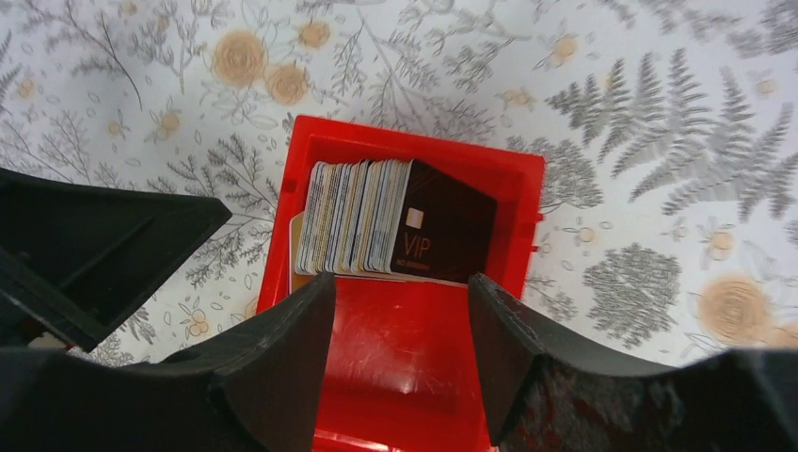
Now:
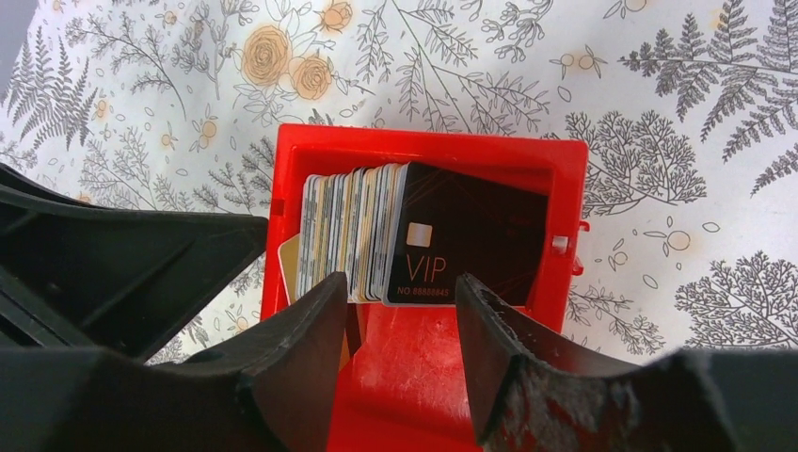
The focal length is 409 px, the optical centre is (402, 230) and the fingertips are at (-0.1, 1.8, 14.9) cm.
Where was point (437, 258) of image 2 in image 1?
[424, 239]
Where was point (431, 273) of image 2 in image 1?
[419, 250]
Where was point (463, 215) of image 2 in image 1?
[445, 203]
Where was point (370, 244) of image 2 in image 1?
[371, 223]
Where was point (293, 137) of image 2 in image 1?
[310, 127]
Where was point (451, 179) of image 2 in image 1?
[437, 177]
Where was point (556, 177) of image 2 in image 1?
[524, 182]
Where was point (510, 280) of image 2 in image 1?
[467, 263]
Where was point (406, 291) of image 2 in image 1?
[402, 263]
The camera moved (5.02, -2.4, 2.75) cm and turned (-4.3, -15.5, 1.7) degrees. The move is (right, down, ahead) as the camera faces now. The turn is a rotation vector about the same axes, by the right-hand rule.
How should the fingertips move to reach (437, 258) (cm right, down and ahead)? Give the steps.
In image 1: (424, 239)
Lens distortion: small
Corrected for the turn = (424, 239) rotated by (4.3, 15.5, -1.7) degrees = (539, 205)
Disparity in x = 539 - 437 = 102 px
Pixels from centre = 539 - 402 = 137 px
Depth = (focal length * move right - pixels from centre * move ahead) / disparity = (409 * 5.02 - 137 * 2.75) / 102 = (2053.18 - 376.75) / 102 = 1676.43 / 102 = 16.4 cm
Right of the camera = (x - centre x) * depth / focal length = (437 - 402) * 16.4 / 409 = 1.4 cm
Down from the camera = (y - centre y) * depth / focal length = (258 - 230) * 16.4 / 409 = 1.1 cm
From the fingertips = (right, down, depth) - fingertips = (1.4, 1.1, 16.4) - (-0.1, 1.8, 14.9) = (1.5, -0.7, 1.5) cm
If I closed now, would that point be between the fingertips? maybe
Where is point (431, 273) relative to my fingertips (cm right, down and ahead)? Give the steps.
In image 1: (419, 250)
Lens distortion: small
Corrected for the turn = (419, 250) rotated by (4.3, 15.5, -1.7) degrees = (534, 217)
Disparity in x = 534 - 431 = 103 px
Pixels from centre = 534 - 402 = 132 px
Depth = (focal length * move right - pixels from centre * move ahead) / disparity = (409 * 5.02 - 132 * 2.75) / 103 = (2053.18 - 363) / 103 = 1690.18 / 103 = 16.4 cm
Right of the camera = (x - centre x) * depth / focal length = (431 - 402) * 16.4 / 409 = 1.2 cm
Down from the camera = (y - centre y) * depth / focal length = (273 - 230) * 16.4 / 409 = 1.7 cm
From the fingertips = (right, down, depth) - fingertips = (1.2, 1.7, 16.4) - (-0.1, 1.8, 14.9) = (1.3, -0.1, 1.5) cm
If I closed now, would that point be between the fingertips? maybe
